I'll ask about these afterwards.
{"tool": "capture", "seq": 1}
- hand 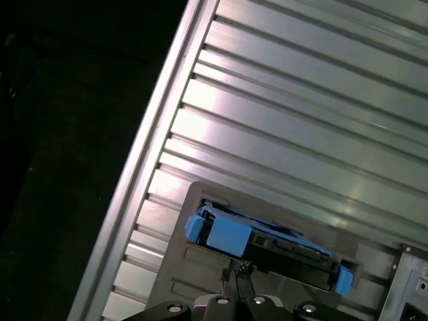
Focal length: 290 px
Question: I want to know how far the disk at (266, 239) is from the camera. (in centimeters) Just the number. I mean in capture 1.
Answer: 20

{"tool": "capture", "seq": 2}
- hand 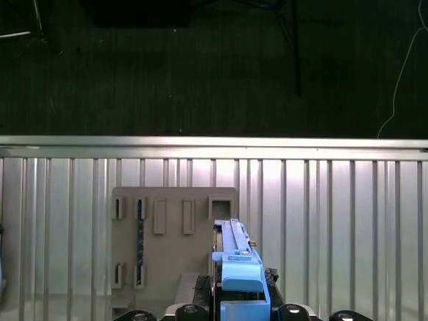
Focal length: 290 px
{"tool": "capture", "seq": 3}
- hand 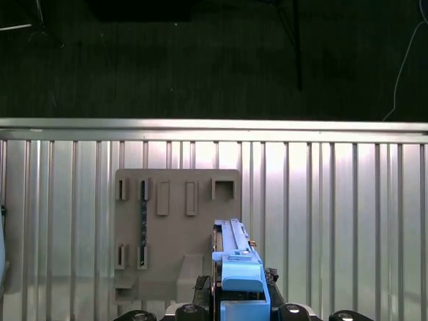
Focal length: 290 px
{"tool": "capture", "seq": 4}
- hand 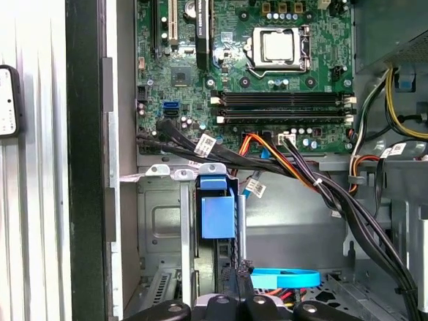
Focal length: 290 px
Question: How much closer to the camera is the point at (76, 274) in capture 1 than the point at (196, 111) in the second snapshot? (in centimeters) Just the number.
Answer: 19

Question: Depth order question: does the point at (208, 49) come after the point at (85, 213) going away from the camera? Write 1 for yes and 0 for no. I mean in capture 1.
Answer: 0

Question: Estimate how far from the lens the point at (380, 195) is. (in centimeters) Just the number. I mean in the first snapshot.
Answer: 35

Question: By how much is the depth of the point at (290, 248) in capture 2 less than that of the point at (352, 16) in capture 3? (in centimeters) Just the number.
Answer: 87

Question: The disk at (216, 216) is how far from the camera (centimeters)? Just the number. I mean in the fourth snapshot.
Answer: 18

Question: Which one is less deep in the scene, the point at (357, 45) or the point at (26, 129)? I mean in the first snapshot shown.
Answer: point at (357, 45)

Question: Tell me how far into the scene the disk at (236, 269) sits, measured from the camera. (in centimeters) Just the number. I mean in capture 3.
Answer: 13

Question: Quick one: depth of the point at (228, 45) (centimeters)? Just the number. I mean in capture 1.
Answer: 36

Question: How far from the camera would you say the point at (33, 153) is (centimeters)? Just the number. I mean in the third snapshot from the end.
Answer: 49

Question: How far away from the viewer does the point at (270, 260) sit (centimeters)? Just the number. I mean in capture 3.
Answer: 48

